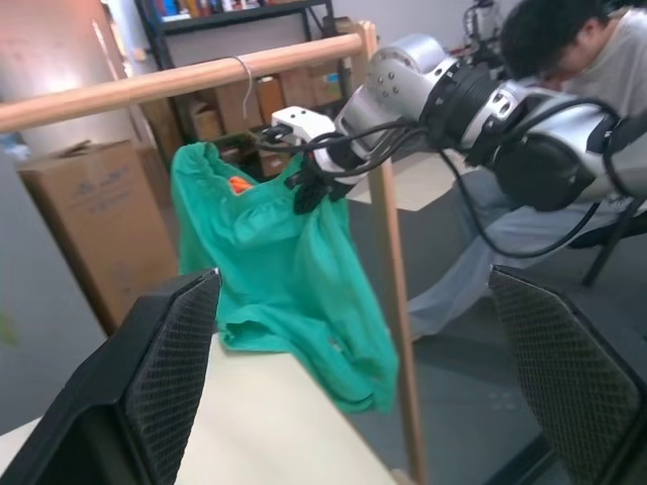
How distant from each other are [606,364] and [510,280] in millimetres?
34

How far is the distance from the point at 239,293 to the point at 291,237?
0.103 m

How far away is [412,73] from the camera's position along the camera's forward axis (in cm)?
30.4

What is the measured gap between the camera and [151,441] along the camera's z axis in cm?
6.5

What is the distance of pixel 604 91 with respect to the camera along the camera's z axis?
3.736 ft

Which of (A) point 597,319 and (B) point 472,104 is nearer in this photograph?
(A) point 597,319

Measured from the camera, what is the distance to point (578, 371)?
0.233 ft

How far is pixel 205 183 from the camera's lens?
49.3 centimetres

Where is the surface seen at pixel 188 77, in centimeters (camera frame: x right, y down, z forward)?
(-14.0, -17.4, 41.0)

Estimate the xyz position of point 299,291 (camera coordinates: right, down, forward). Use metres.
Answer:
(-0.029, 0.059, 0.500)

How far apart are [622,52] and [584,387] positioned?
4.448 feet

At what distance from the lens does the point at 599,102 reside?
26.5cm

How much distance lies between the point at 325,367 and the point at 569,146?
341 millimetres

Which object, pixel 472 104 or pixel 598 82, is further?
pixel 598 82

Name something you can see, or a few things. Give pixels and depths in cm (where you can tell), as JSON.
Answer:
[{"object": "thin wire hook", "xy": [250, 82]}, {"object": "small orange tag", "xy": [239, 184], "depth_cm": 48.9}, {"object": "shorts", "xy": [288, 267], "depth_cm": 49.8}, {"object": "wooden rail", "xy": [182, 81], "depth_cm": 40.9}]

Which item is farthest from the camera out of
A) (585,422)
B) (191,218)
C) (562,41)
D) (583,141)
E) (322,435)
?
(562,41)

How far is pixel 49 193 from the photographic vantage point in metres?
1.028

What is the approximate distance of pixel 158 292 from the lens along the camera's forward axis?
8.1 centimetres
